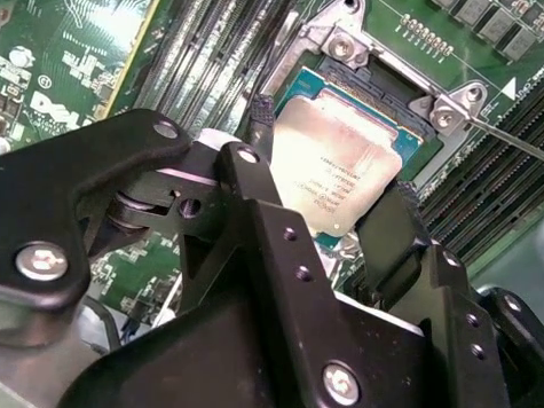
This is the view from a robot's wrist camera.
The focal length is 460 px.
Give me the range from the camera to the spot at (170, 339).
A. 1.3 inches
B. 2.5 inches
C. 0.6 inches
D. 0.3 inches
B
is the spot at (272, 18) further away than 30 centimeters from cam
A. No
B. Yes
A
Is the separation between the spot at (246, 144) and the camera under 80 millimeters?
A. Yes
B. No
B
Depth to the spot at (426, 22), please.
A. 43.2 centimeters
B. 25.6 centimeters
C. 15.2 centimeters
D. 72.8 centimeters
C
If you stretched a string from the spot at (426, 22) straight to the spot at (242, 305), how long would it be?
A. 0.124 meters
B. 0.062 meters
A
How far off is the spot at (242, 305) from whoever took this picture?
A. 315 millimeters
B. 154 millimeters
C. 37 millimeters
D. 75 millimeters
D
